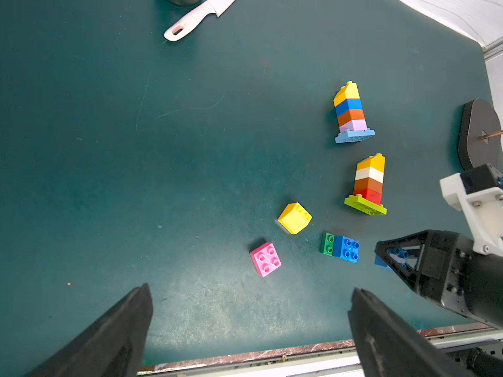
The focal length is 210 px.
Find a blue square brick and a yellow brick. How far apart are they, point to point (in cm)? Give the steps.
Blue square brick: at (345, 250), depth ≈ 32.2 cm
Yellow brick: at (295, 219), depth ≈ 30.3 cm
Offset in the image plane ≈ 9.4 cm
Depth offset = 32.2 − 30.3 = 1.9 cm
Straight-line distance = √(offset in the image plane² + depth offset²) = √(9.4² + 1.9²) = 9.6 cm
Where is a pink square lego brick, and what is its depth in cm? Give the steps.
Pixel: (264, 255)
Opposite edges: (254, 265), (276, 254)
Apparent size = √((276 − 254)² + (265 − 254)²) = 25 px
Real size ≈ 3.3 cm
Distance from the camera = focal length × real size / apparent size = 210 × 3.3 / 25 = 27.7 cm
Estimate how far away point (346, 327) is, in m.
0.330
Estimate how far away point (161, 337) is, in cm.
25.2
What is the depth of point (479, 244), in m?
0.203
